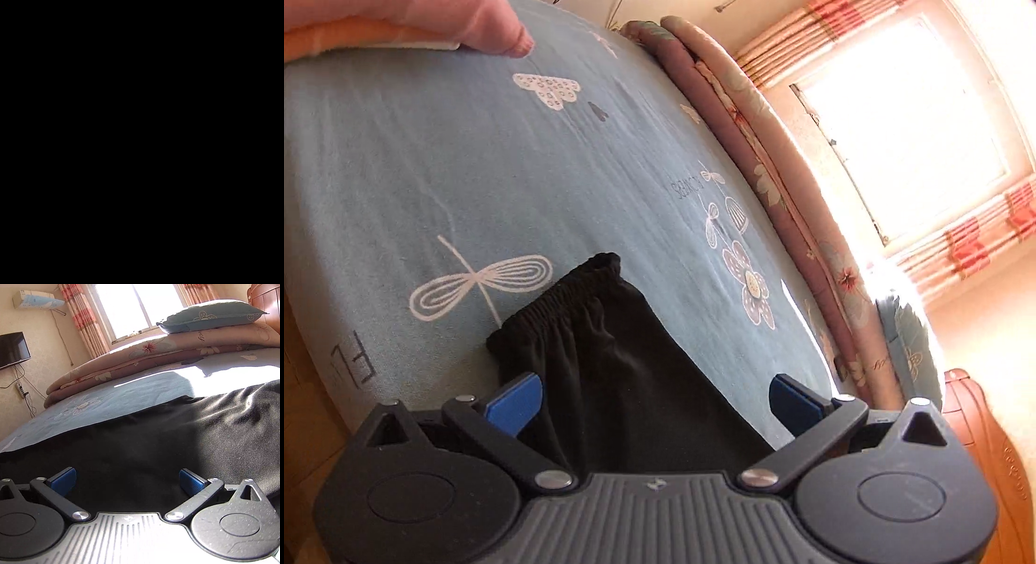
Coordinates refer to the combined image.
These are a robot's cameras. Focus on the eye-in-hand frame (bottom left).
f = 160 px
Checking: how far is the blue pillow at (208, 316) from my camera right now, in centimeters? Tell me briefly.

From the viewpoint of this photo, the blue pillow at (208, 316) is 71.1 centimeters away.

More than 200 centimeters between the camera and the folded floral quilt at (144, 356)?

No.

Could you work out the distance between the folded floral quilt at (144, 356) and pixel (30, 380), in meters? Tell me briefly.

Between the folded floral quilt at (144, 356) and pixel (30, 380), the distance is 1.567 meters.

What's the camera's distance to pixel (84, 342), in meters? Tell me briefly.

From the lens, pixel (84, 342) is about 2.409 meters away.

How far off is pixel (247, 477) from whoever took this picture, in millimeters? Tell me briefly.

Pixel (247, 477) is at a depth of 117 millimeters.

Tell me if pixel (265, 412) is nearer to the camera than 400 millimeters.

Yes.

